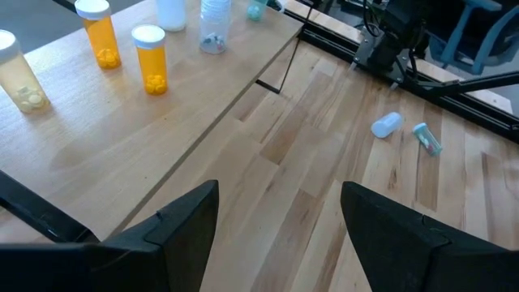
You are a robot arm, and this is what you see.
1. If the image is read out row by row starting from the top, is the pale yellow bottle at (20, 85) reached after the small yellow bottle at (148, 35)?
A: yes
B: no
A
2. If the white bottle at (172, 12) and the pale yellow bottle at (20, 85) were towed in a line straight toward the camera, would the pale yellow bottle at (20, 85) be in front?
A: yes
B: no
A
3. If motion from the small yellow bottle at (148, 35)'s position to the pale yellow bottle at (20, 85)'s position continued one more equal step, would it end up to the left or right of the pale yellow bottle at (20, 85)?
A: right
B: left
B
4. If a sheet slid horizontally across the camera's lens and covered the pale yellow bottle at (20, 85) before the small yellow bottle at (148, 35), which side did it come in from, left or right?
A: right
B: left
B
5. Which would a lidar pulse from the camera bounce back from later: the white bottle at (172, 12) or the pale yellow bottle at (20, 85)?
A: the pale yellow bottle
B: the white bottle
B
